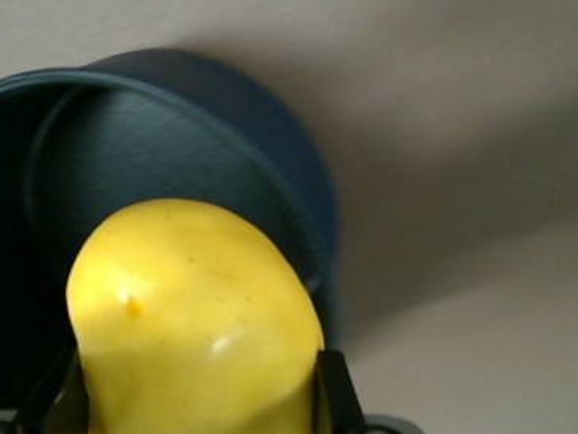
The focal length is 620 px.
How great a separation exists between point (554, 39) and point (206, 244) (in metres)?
0.17

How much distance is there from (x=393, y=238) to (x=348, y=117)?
58 millimetres

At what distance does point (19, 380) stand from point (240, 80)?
0.17 metres

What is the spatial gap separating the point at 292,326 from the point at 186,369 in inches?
1.06

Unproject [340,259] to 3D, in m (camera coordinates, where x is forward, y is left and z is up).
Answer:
(0.287, -0.023, -0.019)

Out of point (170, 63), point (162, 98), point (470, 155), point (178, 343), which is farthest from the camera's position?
point (470, 155)

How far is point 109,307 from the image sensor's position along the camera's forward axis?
5.58 inches

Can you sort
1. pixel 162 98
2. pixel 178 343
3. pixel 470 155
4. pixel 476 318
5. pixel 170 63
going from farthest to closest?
pixel 476 318 > pixel 470 155 > pixel 170 63 > pixel 162 98 > pixel 178 343

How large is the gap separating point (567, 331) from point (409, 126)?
114mm

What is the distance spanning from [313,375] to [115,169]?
0.526 ft

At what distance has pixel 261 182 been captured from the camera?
26.5 cm

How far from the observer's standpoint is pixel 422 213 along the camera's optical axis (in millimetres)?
272

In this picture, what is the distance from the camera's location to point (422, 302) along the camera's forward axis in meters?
0.29

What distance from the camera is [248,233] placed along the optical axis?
15.6 centimetres

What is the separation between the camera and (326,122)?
0.26m

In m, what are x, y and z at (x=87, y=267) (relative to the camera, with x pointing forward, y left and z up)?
(0.148, 0.049, -0.012)

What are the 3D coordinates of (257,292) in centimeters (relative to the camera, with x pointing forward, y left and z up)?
(14.5, 0.7, -1.7)

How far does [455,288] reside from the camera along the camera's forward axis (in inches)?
11.15

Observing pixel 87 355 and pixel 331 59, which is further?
pixel 331 59

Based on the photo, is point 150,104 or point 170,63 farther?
point 150,104

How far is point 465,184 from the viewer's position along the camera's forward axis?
0.26 meters

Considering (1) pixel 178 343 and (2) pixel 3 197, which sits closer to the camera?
(1) pixel 178 343

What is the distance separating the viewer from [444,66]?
247mm
